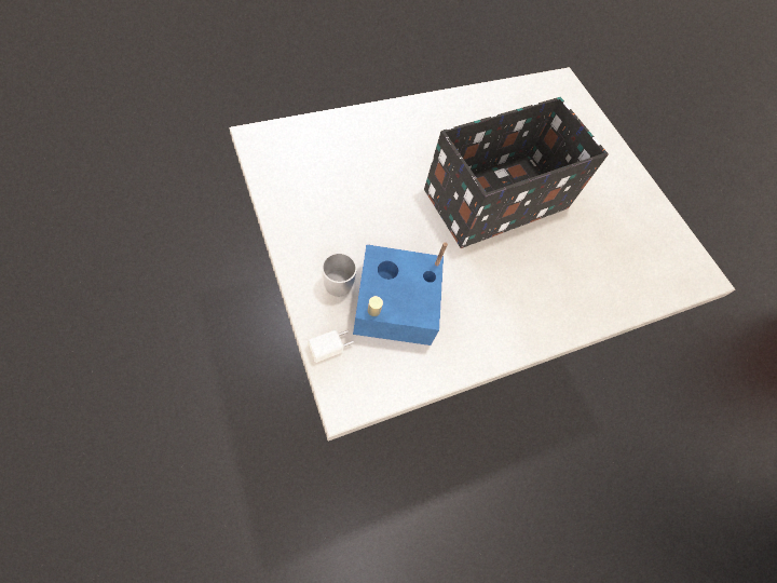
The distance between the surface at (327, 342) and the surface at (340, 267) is 133 mm.
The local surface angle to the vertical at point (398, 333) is 0°.
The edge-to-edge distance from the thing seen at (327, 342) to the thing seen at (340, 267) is 61 mm.
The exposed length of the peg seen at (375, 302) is 26 mm.
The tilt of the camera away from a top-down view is 28°.
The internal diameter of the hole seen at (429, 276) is 20 mm.
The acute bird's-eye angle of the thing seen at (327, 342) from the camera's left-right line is 25°.
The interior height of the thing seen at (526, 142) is 141 mm.
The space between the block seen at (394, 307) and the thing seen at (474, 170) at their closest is 73 mm.
